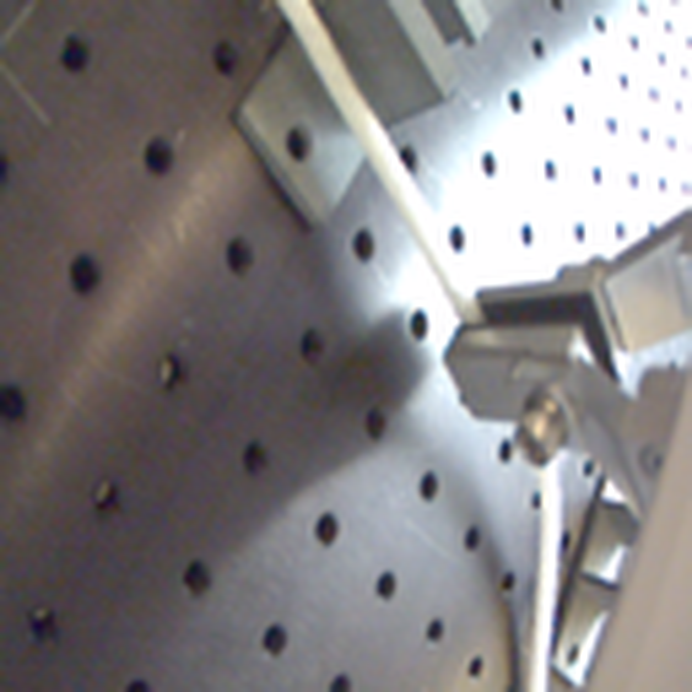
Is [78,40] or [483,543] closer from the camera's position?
[78,40]

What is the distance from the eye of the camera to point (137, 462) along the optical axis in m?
0.110

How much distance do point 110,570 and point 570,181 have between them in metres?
0.176

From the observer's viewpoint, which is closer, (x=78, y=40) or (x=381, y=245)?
(x=78, y=40)

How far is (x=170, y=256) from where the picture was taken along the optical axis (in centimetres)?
11.3

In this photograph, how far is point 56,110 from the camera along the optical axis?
9.7 cm

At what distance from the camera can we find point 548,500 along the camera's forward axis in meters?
0.158

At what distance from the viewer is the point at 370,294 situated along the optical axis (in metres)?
0.143

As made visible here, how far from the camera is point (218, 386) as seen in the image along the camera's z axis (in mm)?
120

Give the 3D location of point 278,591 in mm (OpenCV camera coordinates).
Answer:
(-17, 43, 129)

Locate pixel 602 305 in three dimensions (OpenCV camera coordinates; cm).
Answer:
(5.2, -0.7, 11.0)

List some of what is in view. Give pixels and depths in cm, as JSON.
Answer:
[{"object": "metal block", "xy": [310, 137], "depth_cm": 12.7}]

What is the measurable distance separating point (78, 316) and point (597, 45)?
209 mm

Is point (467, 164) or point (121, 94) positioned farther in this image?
point (467, 164)

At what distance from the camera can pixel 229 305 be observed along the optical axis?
121 mm

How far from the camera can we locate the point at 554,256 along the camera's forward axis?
18.9cm

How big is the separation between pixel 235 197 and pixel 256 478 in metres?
0.047

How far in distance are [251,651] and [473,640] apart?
7.8 centimetres
